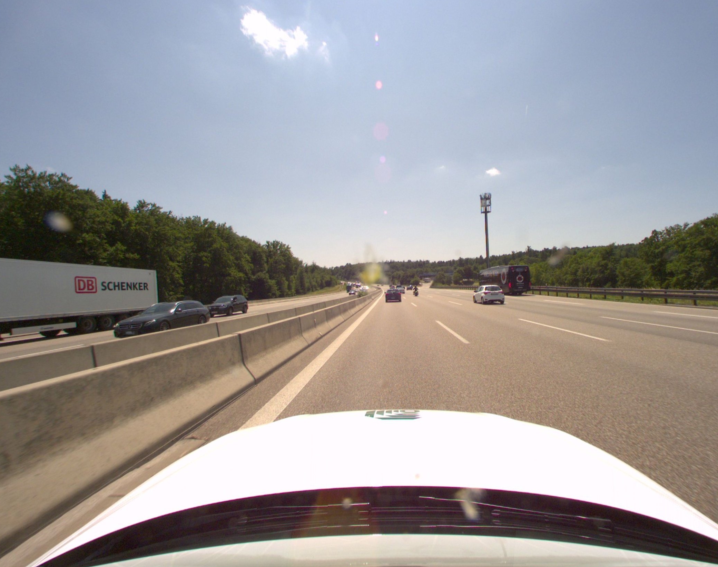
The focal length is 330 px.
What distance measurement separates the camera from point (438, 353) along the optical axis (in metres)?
7.96

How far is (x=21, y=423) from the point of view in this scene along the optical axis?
7.86 ft

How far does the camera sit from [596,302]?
2446 centimetres

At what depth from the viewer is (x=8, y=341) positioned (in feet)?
55.1

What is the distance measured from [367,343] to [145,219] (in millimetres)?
69456

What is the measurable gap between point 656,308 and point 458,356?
61.7ft

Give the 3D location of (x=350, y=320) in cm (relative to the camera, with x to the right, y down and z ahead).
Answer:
(-36, 193, 1780)

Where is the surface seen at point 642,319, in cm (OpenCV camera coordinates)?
(1227, 153, 1339)

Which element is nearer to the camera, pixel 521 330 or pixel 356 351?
pixel 356 351

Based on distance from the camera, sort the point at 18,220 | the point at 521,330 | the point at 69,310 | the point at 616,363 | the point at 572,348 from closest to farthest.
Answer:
the point at 616,363 → the point at 572,348 → the point at 521,330 → the point at 69,310 → the point at 18,220

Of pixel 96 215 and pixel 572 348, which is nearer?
pixel 572 348

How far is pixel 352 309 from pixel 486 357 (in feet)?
45.3

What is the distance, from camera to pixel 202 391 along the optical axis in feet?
14.3

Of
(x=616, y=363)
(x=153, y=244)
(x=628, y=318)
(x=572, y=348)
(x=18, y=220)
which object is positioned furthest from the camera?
(x=153, y=244)

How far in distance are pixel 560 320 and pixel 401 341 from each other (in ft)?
28.6

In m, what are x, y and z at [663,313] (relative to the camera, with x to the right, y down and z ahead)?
(15.01, 1.48, 15.14)

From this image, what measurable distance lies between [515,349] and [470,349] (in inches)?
42.4

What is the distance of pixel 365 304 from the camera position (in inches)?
1215

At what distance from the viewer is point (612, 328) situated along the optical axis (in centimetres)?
1102

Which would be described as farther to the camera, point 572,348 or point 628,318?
point 628,318

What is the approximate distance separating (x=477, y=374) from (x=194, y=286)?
83.9m

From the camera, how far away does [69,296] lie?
1980cm

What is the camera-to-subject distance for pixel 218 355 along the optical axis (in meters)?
4.87
